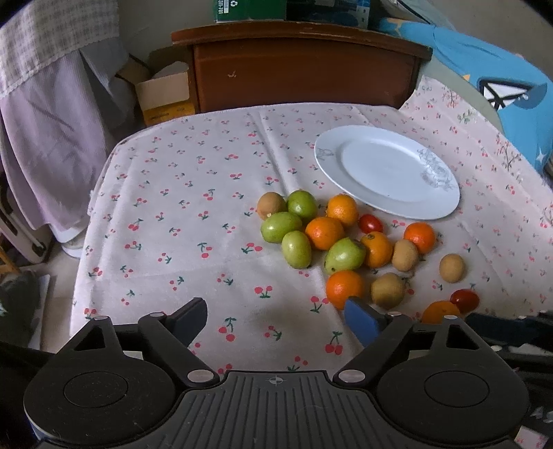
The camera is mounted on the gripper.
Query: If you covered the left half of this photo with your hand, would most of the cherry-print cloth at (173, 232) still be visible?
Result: no
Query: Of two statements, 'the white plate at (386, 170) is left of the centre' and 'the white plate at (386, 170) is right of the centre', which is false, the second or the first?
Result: the first
